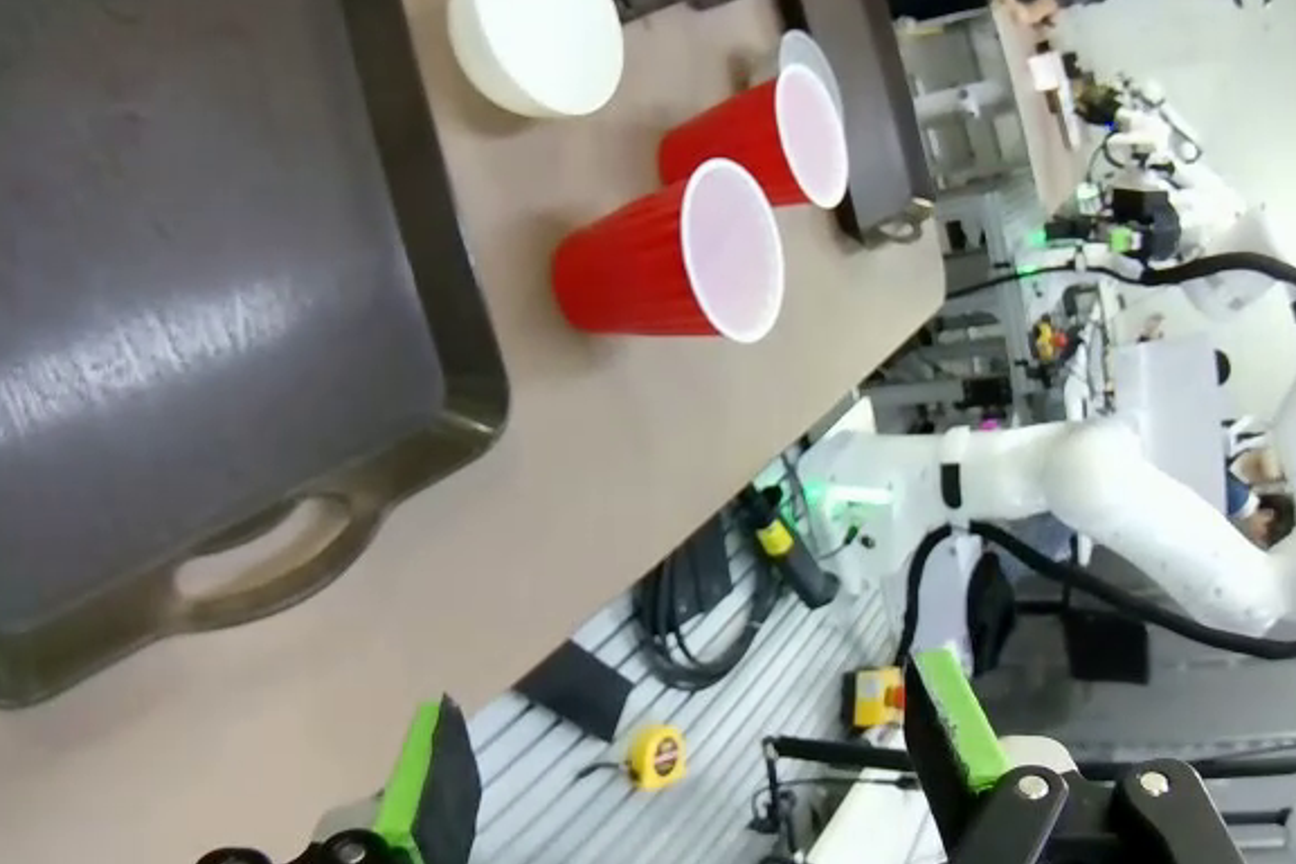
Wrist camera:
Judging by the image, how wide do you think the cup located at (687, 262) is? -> 81 mm
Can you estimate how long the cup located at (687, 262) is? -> 124 mm
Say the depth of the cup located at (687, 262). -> 391 mm
